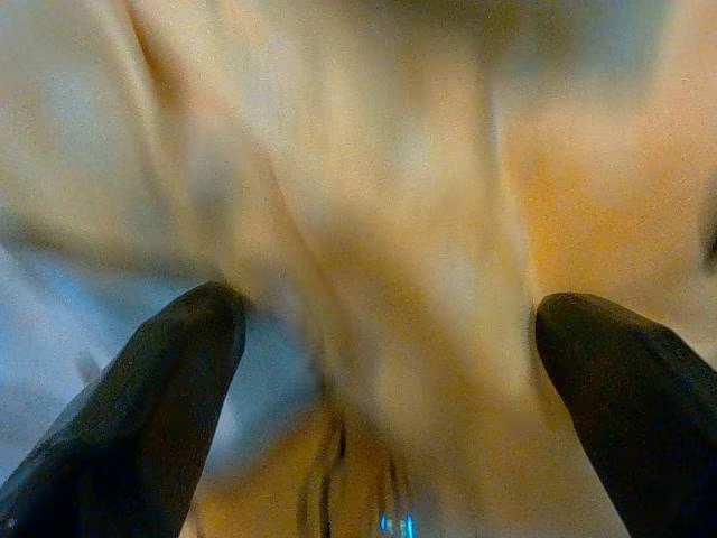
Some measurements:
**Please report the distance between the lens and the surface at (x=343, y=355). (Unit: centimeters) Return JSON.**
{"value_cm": 9.2}

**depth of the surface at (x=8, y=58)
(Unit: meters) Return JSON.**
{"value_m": 0.077}

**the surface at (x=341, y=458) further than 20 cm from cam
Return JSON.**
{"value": false}

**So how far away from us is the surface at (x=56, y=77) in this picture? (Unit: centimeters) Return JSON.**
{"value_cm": 7.8}

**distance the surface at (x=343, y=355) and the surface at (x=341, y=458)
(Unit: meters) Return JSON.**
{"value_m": 0.036}

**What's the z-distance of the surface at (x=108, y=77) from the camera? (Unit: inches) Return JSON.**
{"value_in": 3.1}

